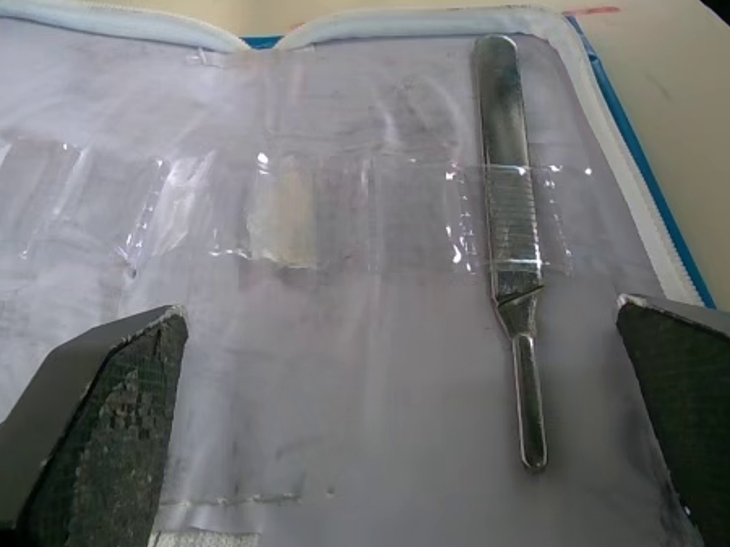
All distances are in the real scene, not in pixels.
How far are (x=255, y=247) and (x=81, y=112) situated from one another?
0.231 feet

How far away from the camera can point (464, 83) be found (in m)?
0.17

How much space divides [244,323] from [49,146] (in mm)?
76

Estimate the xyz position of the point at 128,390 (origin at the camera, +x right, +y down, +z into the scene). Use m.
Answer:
(-0.028, 0.014, 0.075)

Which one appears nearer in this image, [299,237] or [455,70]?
[299,237]

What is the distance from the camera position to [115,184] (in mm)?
138

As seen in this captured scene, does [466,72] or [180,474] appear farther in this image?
[466,72]

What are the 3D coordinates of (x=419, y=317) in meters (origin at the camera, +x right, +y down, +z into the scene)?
(0.009, 0.008, 0.113)

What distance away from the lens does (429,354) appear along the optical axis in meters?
0.11

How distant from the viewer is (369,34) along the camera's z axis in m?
0.18

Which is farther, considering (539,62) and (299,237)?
(539,62)

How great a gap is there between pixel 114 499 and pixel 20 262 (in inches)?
2.85

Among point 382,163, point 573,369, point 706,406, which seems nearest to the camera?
point 706,406

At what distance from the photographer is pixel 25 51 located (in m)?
0.18

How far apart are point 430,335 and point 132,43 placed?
0.13m

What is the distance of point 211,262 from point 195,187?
0.02 metres

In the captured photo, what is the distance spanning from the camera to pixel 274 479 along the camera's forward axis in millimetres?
95

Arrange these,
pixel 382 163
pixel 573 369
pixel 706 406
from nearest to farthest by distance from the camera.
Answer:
pixel 706 406 → pixel 573 369 → pixel 382 163

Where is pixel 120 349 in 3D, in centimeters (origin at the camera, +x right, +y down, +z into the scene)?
(-2.9, 0.9, 7.5)

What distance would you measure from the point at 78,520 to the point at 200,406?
40mm

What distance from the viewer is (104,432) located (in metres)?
0.07

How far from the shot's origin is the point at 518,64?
168mm

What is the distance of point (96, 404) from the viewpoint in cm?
6.7
